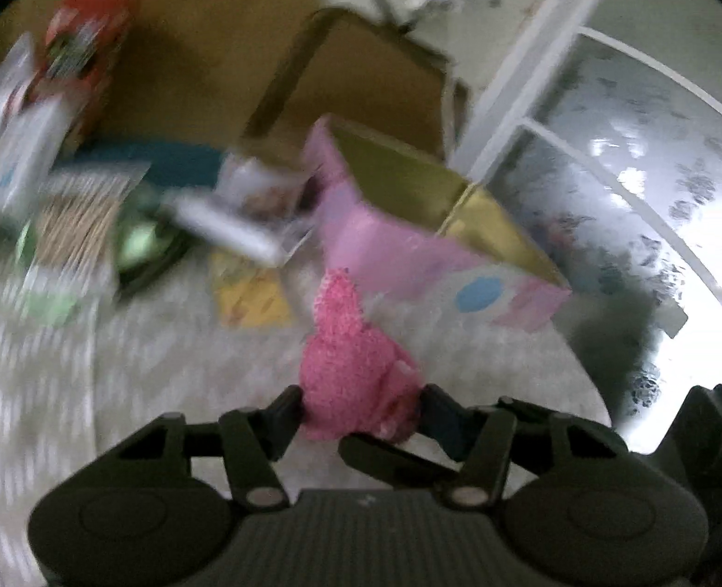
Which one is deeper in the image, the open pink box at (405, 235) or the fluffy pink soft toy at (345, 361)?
The more distant is the open pink box.
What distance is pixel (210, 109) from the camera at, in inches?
Roughly 16 in from the viewpoint.
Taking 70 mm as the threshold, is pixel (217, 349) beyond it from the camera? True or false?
true
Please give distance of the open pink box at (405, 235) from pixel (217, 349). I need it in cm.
Close to 15 cm.
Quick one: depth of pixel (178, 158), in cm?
It's 33 cm away.
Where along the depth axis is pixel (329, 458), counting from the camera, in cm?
About 16 cm from the camera.
